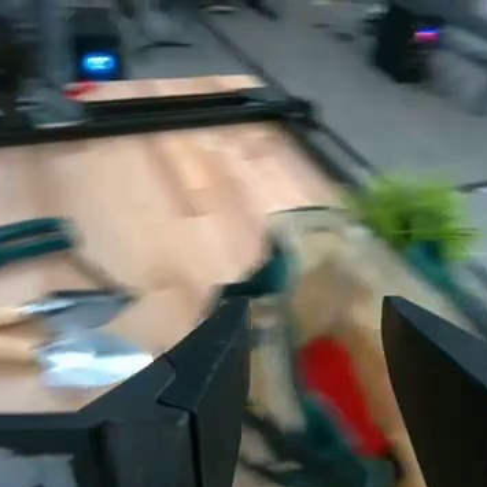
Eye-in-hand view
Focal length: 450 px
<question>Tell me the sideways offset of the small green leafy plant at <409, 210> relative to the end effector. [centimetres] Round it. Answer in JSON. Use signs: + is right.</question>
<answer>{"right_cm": 8}</answer>
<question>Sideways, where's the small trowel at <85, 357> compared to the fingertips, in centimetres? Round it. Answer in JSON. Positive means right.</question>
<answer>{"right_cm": -16}</answer>
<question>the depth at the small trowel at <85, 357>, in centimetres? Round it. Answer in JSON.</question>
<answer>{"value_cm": 34}</answer>
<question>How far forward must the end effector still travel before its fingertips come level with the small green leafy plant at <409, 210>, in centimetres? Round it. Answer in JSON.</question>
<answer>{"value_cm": 20}</answer>
